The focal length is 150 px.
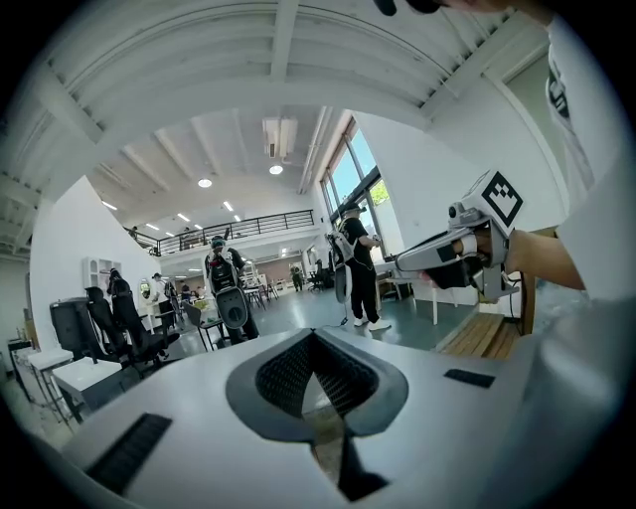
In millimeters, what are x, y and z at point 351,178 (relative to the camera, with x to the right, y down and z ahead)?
(1021, -2203, 4005)

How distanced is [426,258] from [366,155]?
4.011 meters

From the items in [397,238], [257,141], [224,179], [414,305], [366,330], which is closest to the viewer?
[366,330]

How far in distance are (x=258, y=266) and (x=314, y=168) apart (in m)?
4.667

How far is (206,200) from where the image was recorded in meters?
5.762

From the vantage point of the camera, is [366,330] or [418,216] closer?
[366,330]

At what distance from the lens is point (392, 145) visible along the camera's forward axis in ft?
6.763

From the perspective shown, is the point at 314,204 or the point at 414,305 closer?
the point at 414,305

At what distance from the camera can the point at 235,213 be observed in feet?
20.519

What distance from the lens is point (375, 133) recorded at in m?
2.288

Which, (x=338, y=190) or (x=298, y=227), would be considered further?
(x=298, y=227)

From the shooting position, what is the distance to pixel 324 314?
264.6cm

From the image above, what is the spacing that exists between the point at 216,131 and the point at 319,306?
615.3 centimetres

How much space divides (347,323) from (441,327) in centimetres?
122.3

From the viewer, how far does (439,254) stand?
0.155 meters

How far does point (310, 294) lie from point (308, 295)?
0.511 feet

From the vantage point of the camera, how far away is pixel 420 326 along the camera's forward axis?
1345mm

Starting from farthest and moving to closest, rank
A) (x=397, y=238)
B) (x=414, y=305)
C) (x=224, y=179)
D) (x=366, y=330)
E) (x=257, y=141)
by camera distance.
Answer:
1. (x=224, y=179)
2. (x=257, y=141)
3. (x=397, y=238)
4. (x=414, y=305)
5. (x=366, y=330)

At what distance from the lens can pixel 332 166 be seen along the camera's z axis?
4.823m

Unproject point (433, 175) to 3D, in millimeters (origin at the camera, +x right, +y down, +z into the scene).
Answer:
(1608, -1081, 1595)

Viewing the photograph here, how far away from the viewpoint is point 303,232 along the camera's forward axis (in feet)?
20.217

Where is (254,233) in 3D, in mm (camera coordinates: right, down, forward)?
(-2637, -922, 6176)

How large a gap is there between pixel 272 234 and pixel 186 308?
4.588m
